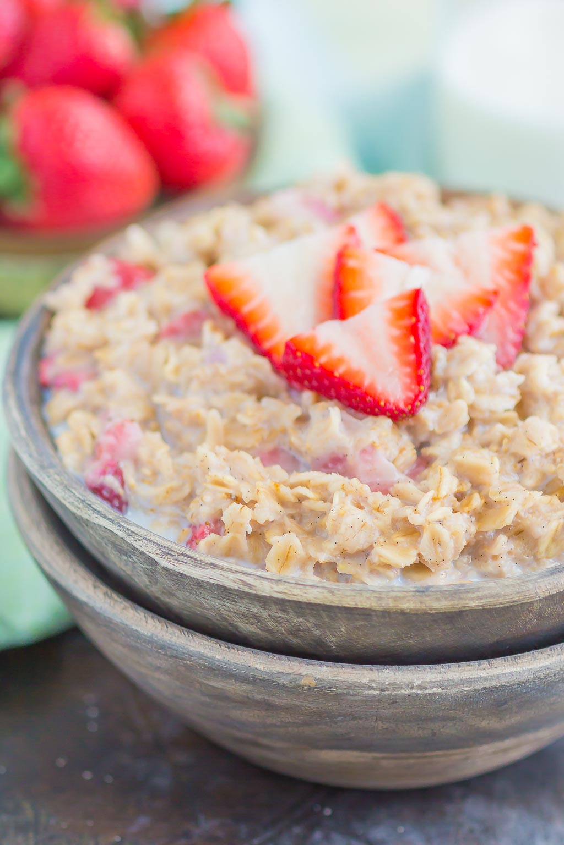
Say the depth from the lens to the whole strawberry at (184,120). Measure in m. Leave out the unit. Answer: 0.362
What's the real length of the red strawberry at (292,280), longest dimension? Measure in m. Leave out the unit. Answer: 0.034
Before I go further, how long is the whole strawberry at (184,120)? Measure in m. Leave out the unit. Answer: 0.038
